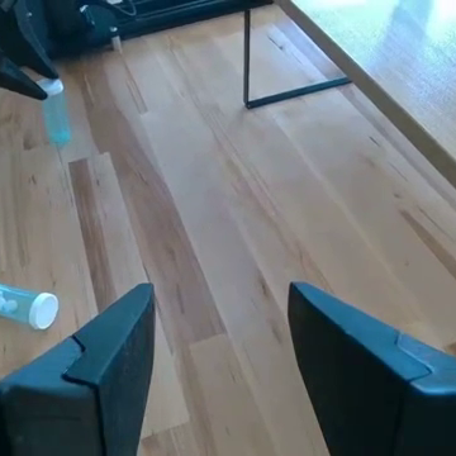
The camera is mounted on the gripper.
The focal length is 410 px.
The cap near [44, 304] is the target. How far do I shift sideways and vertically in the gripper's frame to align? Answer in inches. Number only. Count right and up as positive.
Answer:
(-4.7, -4.1)
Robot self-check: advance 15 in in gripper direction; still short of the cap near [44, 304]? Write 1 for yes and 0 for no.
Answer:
0
